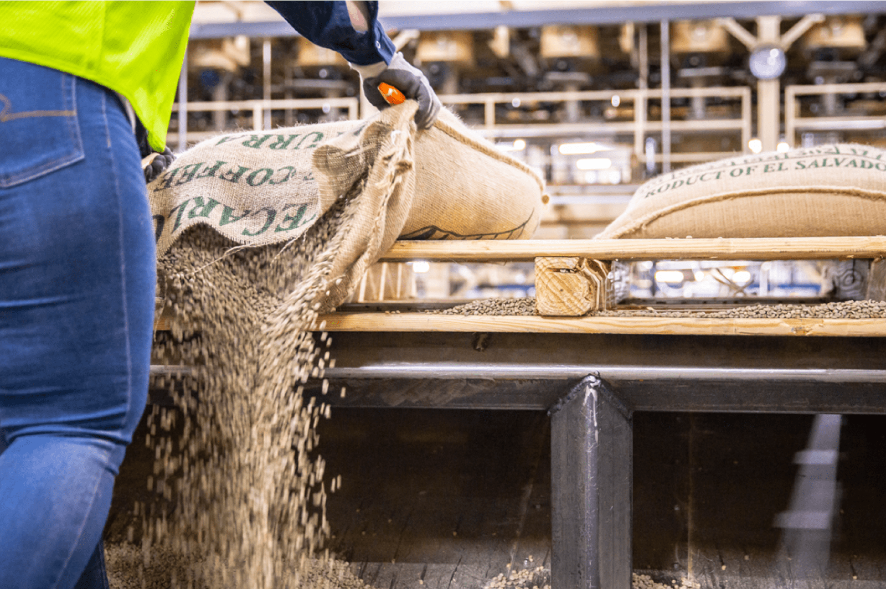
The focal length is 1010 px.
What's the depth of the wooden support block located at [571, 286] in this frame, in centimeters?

154.9 centimeters

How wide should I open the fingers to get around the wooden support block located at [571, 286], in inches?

3.5 inches

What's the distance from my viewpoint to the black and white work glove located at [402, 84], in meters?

1.507 meters

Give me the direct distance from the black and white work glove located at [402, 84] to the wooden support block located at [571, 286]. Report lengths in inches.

15.7 inches

